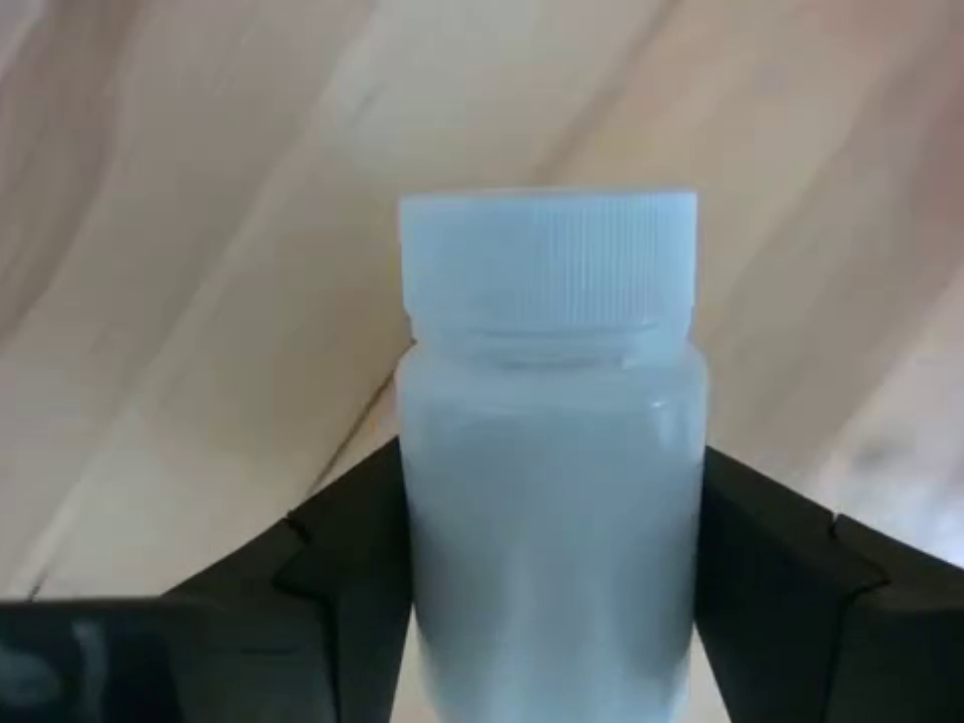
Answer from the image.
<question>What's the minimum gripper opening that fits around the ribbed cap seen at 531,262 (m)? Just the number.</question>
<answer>0.015</answer>
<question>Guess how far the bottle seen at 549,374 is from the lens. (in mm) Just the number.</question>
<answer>74</answer>
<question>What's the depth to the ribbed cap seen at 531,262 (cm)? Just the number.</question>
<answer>7.0</answer>
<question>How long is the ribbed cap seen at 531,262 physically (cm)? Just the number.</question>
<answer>3.4</answer>
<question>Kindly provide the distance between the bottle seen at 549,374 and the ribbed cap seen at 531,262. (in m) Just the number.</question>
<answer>0.013</answer>
